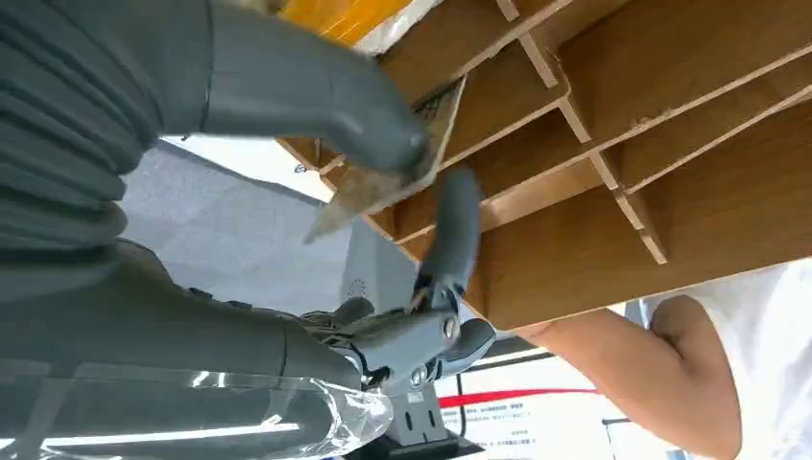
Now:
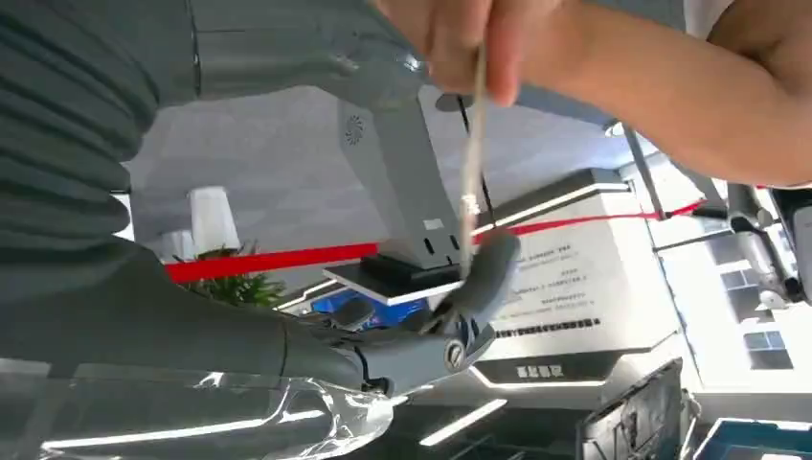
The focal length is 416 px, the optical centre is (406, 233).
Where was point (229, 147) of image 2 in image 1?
[219, 261]
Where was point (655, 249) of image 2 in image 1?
[604, 421]
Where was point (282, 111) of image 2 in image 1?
[282, 242]
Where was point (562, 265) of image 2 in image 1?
[513, 424]
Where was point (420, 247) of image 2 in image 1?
[402, 422]
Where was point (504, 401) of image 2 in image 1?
out of view
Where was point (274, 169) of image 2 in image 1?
[254, 286]
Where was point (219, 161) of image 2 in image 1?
[204, 272]
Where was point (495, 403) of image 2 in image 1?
out of view
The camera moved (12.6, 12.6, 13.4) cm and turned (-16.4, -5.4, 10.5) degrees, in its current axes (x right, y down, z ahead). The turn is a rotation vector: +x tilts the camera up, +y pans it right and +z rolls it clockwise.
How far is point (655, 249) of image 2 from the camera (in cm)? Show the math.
In image 1: (604, 421)
Lens distortion: small
Without the rotation = (604, 421) rotated by (16.4, 5.4, -10.5) degrees = (658, 257)
Shift in y = 257 - 249 = 8 px, too small to triangulate
Estimated depth ~ 557.1 cm
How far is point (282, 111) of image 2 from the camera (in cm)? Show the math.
In image 1: (282, 242)
Lens distortion: small
Without the rotation = (282, 242) rotated by (16.4, 5.4, -10.5) degrees = (314, 142)
Shift in x = 314 - 282 = 32 px
Pixels from centre = 314 - 406 = -92 px
Depth = (focal length * move right - pixels from centre * move ahead) / shift = (416 * 12.6 - (-92) * 13.4) / 32 = (5241.6 - (-1232.8)) / 32 = 6474.4 / 32 = 202.3 cm
